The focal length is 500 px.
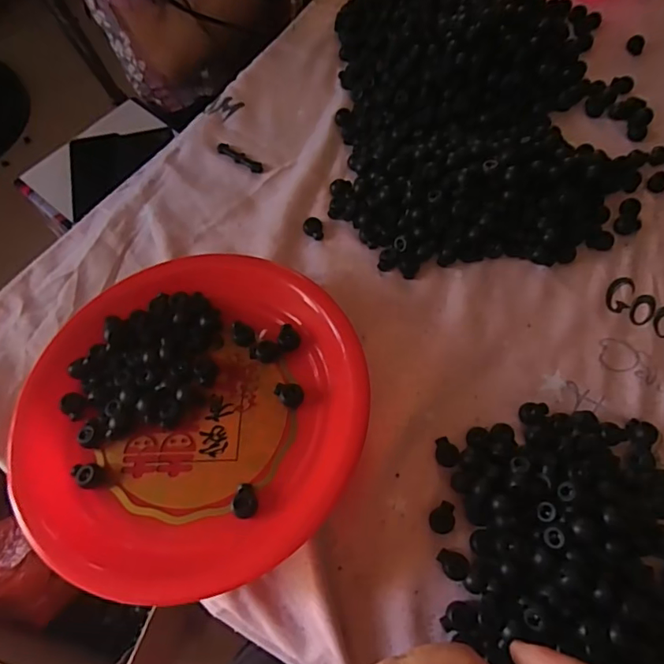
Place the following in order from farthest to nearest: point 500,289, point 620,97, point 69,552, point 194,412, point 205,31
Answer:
point 205,31, point 620,97, point 500,289, point 194,412, point 69,552

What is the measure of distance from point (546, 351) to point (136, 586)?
0.353 metres

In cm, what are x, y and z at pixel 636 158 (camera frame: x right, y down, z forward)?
(30.1, -17.1, 49.3)

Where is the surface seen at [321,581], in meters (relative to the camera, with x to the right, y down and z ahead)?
(-0.007, 0.169, 0.337)

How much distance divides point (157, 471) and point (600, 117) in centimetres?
55.5

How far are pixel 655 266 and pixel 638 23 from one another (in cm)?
33.3

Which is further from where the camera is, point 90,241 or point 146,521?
point 90,241

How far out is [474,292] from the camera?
445 mm

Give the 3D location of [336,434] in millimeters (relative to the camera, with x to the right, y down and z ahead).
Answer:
(3, 73, 355)

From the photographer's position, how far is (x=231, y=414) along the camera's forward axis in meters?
0.378

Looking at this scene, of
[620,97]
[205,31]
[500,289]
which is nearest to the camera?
[500,289]

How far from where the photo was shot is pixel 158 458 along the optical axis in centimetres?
36.5

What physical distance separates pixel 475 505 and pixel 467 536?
0.082 feet

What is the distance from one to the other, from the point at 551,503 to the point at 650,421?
0.386 feet

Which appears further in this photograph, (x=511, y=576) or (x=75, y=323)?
(x=75, y=323)

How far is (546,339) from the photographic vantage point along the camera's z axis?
1.398 feet

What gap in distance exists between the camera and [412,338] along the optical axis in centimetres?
42.9

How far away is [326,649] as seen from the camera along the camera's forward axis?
0.325m

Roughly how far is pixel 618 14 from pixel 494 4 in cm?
17.7

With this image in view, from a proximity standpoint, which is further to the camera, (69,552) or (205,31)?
(205,31)

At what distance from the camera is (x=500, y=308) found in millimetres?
439

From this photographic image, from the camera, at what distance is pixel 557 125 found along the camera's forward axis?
519 mm

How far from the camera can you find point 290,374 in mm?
393
